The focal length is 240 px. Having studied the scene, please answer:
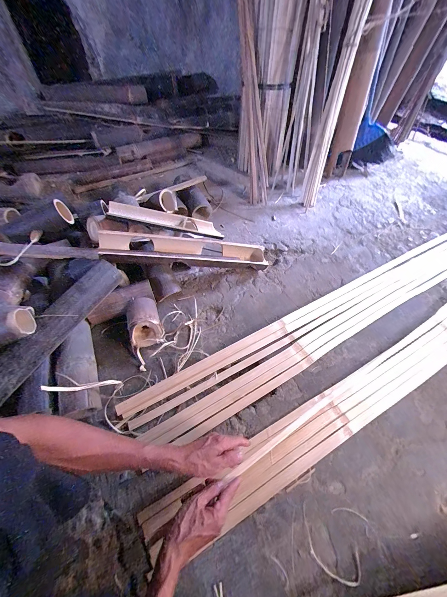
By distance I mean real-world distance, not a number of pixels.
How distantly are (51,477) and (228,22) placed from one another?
1.863 metres

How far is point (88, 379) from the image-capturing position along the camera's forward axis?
526mm

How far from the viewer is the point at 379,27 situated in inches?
32.93

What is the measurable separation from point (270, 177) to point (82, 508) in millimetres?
1215

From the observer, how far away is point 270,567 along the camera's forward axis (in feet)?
1.396

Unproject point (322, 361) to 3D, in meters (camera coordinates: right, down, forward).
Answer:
(0.271, 0.172, 0.652)

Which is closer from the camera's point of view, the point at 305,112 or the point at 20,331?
the point at 20,331

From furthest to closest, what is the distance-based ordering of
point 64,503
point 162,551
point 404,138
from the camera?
point 404,138 → point 64,503 → point 162,551

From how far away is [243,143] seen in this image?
3.451ft

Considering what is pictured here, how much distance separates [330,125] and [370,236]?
1.461 feet

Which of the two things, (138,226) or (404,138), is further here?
(404,138)

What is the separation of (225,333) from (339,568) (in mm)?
508

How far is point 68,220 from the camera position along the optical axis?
2.351 feet

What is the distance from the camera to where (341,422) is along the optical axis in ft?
1.869

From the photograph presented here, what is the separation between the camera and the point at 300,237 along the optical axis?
0.915 m

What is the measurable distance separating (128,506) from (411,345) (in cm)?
80.8

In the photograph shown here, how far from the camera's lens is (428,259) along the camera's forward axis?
2.936ft

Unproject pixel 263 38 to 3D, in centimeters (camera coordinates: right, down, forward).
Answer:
(13.7, -88.2, 81.3)

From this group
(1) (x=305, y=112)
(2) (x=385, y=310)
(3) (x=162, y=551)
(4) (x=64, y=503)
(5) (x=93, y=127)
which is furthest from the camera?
(5) (x=93, y=127)

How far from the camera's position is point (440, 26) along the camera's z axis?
112.5 cm

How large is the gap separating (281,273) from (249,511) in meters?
0.628

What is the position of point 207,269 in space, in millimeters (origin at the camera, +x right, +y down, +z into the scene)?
(-54, -98, 816)

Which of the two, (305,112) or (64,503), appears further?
(305,112)
